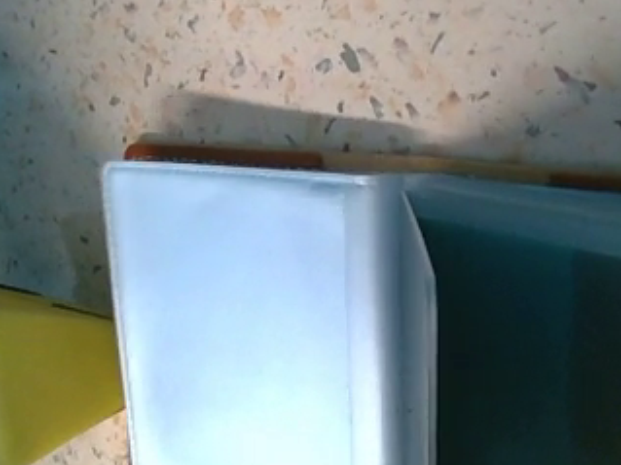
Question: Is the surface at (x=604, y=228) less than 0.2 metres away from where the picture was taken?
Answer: yep

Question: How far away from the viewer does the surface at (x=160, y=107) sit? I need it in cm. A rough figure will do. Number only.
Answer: 17

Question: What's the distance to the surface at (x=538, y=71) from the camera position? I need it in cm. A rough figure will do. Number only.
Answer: 11

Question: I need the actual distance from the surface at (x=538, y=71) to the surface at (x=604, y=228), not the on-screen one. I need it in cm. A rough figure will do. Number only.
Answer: 3

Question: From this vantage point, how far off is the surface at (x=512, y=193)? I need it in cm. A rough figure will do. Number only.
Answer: 10

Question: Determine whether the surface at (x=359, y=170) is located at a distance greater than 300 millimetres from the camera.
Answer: nope

